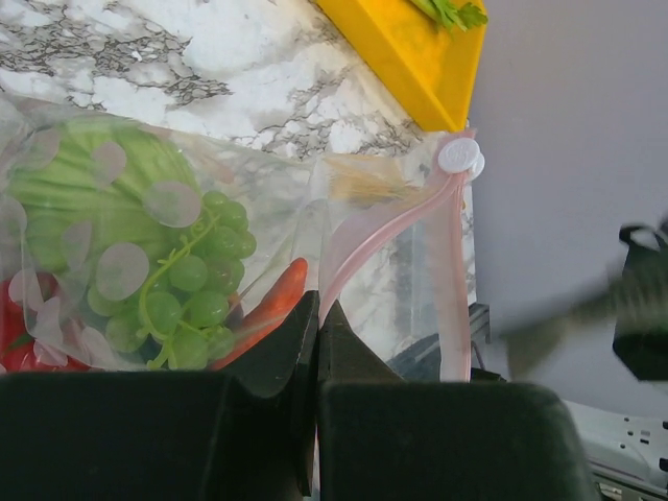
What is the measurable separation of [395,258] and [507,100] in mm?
411

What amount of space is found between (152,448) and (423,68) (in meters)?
0.723

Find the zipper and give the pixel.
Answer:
(391, 221)

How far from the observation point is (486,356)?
92.0 centimetres

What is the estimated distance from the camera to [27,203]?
234mm

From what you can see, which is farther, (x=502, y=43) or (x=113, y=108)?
(x=502, y=43)

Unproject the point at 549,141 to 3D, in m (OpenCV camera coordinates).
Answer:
(0.391, -0.210, 0.746)

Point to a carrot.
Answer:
[273, 303]

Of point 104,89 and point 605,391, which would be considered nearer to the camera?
point 104,89

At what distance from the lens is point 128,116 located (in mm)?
330

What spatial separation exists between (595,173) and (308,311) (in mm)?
765

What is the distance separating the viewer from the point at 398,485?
0.029 meters

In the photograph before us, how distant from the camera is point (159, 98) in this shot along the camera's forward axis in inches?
13.68

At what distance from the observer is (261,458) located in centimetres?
5.4

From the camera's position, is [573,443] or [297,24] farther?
[297,24]

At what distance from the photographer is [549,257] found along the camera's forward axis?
78.8cm

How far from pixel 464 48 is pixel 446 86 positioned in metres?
0.076

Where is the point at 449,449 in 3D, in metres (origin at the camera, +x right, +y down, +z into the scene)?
(0.008, 0.015, 0.030)

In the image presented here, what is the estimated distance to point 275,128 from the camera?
1.456 ft
